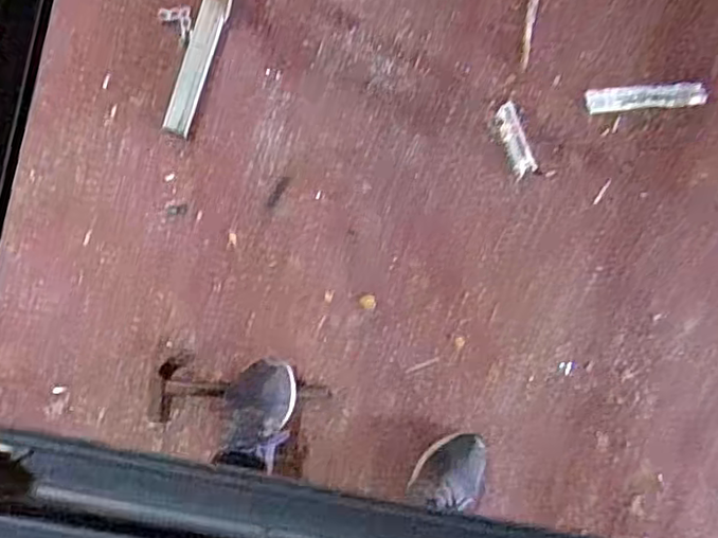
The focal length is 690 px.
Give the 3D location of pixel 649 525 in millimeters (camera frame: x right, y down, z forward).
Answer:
(523, 462, 1241)

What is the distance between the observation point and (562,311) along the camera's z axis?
1206 mm

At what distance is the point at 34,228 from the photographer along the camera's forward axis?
1.107 m

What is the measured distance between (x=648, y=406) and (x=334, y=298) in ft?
1.920

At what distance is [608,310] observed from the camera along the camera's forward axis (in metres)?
1.197

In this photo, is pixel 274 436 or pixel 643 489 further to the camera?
pixel 643 489

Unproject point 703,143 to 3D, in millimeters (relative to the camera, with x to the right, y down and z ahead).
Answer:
(596, -217, 1192)

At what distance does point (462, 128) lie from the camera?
3.823 ft

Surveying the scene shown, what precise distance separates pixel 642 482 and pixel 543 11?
0.843 m

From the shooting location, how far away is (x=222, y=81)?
1122 millimetres

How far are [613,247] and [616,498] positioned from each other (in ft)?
1.473

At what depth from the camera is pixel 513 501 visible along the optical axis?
47.06 inches

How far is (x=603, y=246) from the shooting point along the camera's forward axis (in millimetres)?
1186

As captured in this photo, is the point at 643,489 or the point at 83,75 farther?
the point at 643,489

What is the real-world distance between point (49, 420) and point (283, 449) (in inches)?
15.25

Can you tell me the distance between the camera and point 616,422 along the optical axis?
122.2 cm

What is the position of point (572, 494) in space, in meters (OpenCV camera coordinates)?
(0.379, 0.400, 1.225)

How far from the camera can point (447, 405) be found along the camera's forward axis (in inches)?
47.20

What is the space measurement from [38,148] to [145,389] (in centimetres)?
42.6

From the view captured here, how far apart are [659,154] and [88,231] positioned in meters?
0.972
